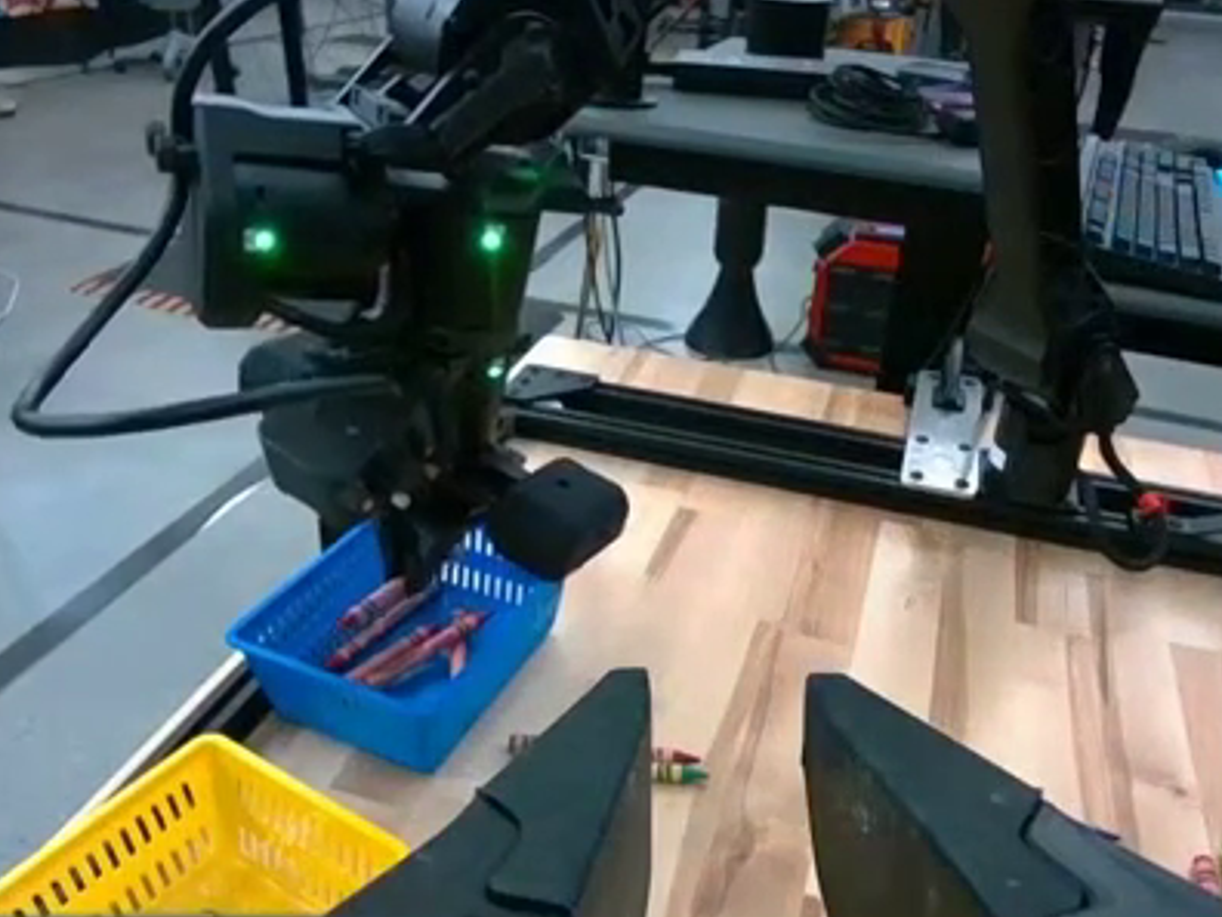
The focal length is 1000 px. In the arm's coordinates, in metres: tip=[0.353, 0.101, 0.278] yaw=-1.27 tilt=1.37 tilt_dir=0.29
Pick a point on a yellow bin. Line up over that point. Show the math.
Yellow bin: pixel (217, 841)
Going straight down, the gripper lands: below the picture
Offset right in the picture ≈ -0.176 m
Offset up in the picture ≈ 0.202 m
Picture right, in the arm's axes = (cos(yaw), sin(yaw)) = (cos(-1.27), sin(-1.27)) = (0.296, -0.955)
Picture up, in the arm's axes = (-sin(yaw), cos(yaw)) = (0.955, 0.296)
Move = offset right · picture right + offset up · picture up = -0.176 · (0.296, -0.955) + 0.202 · (0.955, 0.296) = (0.141, 0.228) m
Target = tip + move = (0.353, 0.101) + (0.141, 0.228) = (0.494, 0.329) m
Distance to move = √(0.141² + 0.228²) = 0.268 m
Lined up already (within 0.02 m)? 0.268 ≥ 0.02, so no
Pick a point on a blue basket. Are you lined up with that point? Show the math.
Blue basket: pixel (402, 720)
Going straight down, the gripper lands: below the picture
Offset right in the picture ≈ -0.107 m
Offset up in the picture ≈ 0.247 m
Picture right, in the arm's axes = (cos(yaw), sin(yaw)) = (cos(-1.27), sin(-1.27)) = (0.296, -0.955)
Picture up, in the arm's axes = (-sin(yaw), cos(yaw)) = (0.955, 0.296)
Move = offset right · picture right + offset up · picture up = -0.107 · (0.296, -0.955) + 0.247 · (0.955, 0.296) = (0.204, 0.175) m
Target = tip + move = (0.353, 0.101) + (0.204, 0.175) = (0.557, 0.276) m
Distance to move = √(0.204² + 0.175²) = 0.269 m
Lined up (within 0.02 m)? 0.269 ≥ 0.02, so no
